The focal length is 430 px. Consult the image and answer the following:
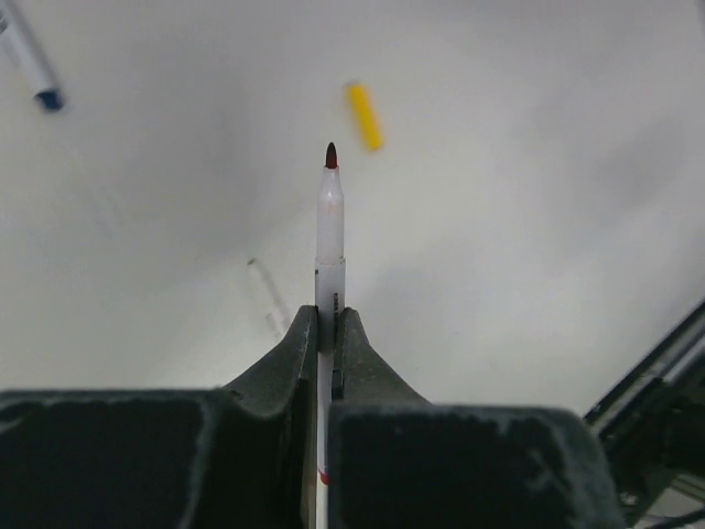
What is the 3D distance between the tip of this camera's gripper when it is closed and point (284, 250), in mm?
127

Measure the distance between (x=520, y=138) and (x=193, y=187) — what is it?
25.1cm

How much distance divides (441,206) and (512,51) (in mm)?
143

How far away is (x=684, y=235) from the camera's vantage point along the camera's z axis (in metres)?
0.431

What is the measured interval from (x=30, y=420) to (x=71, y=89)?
0.799 feet

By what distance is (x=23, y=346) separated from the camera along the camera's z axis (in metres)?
0.212

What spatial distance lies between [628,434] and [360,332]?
0.383 meters

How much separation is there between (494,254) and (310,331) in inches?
9.69

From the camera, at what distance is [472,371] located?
324 mm

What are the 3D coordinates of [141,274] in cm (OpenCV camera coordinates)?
(-11.4, 0.4, 23.3)

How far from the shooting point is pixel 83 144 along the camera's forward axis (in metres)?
0.222

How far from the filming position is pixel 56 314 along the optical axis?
0.714 feet

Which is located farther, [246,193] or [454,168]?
[454,168]

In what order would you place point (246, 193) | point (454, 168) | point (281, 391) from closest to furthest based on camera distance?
point (281, 391), point (246, 193), point (454, 168)

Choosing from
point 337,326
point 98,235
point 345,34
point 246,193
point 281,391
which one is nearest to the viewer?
point 281,391

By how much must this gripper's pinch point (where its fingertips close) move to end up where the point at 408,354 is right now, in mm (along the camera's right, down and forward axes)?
(38, 42, 152)

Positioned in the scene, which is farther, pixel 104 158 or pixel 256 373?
pixel 104 158

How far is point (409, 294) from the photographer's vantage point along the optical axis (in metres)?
0.301

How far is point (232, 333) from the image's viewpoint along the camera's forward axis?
0.253 meters

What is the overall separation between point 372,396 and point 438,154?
0.261 m

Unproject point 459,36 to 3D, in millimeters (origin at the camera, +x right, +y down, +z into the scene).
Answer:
(80, -170, 316)

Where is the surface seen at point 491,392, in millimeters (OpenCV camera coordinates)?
(109, 97, 332)

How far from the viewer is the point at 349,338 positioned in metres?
0.112

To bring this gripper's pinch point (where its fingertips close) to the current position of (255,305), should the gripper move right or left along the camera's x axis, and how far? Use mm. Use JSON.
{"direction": "left", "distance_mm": 59}

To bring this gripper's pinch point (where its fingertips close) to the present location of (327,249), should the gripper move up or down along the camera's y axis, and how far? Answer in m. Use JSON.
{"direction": "up", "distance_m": 0.024}

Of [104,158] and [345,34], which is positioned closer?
[104,158]

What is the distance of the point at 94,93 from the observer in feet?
0.732
